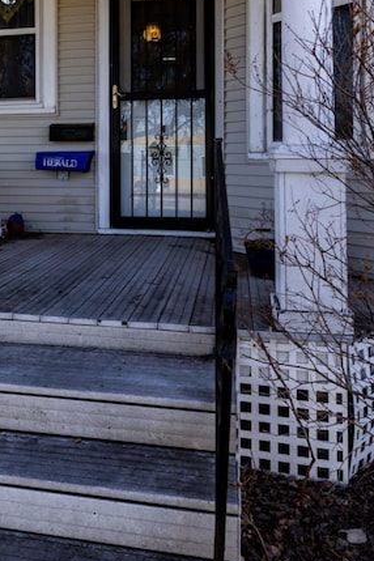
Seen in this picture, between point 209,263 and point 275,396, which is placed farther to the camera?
point 209,263

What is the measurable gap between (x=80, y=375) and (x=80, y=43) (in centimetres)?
357

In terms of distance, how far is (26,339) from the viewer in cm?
295

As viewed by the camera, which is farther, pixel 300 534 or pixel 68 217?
pixel 68 217

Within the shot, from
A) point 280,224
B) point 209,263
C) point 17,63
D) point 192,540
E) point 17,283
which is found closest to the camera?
point 192,540

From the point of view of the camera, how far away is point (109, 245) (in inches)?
193

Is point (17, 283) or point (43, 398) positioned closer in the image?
point (43, 398)

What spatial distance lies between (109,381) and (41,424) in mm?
313

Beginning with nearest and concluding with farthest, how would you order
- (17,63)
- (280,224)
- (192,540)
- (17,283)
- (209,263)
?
(192,540) → (280,224) → (17,283) → (209,263) → (17,63)

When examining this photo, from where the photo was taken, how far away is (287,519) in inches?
103

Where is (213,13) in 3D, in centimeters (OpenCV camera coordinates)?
(25, -226, 497)

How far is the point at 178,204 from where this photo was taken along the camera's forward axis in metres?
5.41

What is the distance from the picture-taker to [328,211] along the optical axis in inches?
109

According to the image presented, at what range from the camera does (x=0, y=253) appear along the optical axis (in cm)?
450

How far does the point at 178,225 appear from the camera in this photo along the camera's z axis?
543 centimetres

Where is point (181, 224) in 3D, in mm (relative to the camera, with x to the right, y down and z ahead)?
(-56, -504, 5421)

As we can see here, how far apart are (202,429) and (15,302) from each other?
48.0 inches

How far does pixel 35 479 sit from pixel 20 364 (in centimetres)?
60

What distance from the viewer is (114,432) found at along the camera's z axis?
2.51 meters

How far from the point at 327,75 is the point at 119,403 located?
1.68 meters

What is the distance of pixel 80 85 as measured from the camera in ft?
17.2

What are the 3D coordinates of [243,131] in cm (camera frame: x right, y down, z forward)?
(43, -112, 455)

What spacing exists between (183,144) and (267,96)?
1212mm
